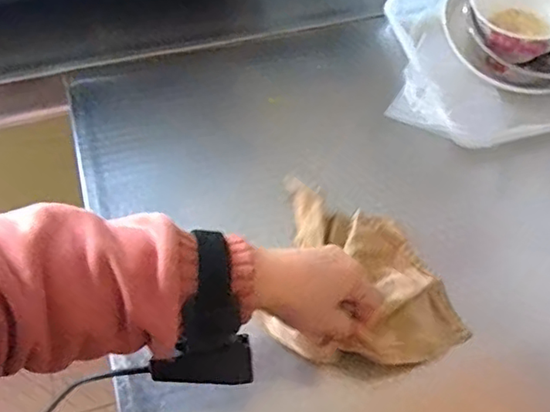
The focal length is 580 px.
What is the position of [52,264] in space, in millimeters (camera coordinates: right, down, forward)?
(-121, 32, 313)

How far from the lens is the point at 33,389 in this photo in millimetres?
1148

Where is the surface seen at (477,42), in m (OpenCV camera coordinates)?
(0.217, -0.175, 0.636)

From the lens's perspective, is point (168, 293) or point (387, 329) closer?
point (168, 293)

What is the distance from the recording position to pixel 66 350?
326 millimetres

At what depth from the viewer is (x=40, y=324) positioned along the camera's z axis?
31.0cm

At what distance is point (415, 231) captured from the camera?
0.752 m

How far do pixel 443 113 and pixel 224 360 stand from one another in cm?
34.3

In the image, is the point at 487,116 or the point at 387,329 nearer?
the point at 387,329

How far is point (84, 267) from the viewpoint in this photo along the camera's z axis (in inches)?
12.57

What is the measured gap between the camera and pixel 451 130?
586 mm

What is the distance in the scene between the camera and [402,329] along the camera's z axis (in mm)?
482

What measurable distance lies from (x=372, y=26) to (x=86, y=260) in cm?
49.2

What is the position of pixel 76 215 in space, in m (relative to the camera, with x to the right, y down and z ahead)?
(-0.118, 0.006, 0.344)

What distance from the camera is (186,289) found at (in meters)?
0.348

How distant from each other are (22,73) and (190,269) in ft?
1.282

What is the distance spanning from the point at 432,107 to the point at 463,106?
0.031 metres

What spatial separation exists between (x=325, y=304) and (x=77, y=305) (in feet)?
0.546

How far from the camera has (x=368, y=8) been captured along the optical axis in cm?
71.7

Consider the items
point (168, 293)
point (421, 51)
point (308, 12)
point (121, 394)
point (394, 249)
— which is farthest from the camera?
point (308, 12)

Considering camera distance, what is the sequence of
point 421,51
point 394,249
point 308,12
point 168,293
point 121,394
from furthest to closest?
1. point 308,12
2. point 421,51
3. point 394,249
4. point 121,394
5. point 168,293

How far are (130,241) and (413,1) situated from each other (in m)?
0.496

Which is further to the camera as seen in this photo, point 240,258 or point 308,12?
point 308,12
